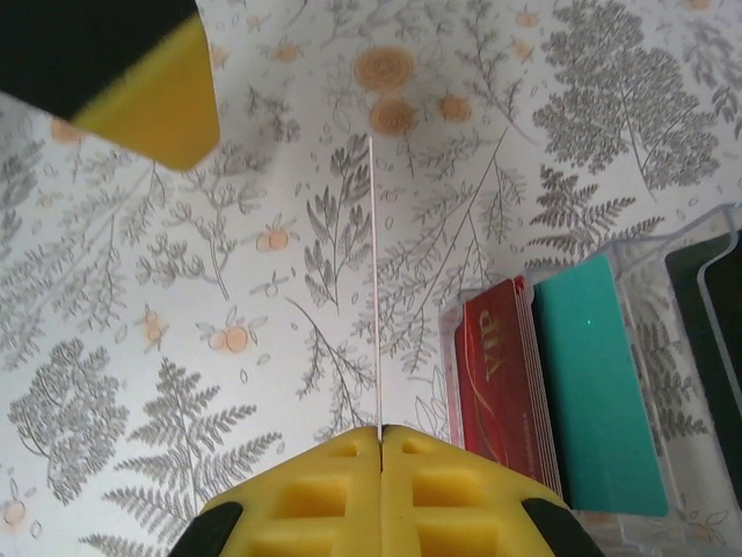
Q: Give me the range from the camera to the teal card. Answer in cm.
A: 15.0 cm
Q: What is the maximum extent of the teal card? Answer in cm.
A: 8.3 cm
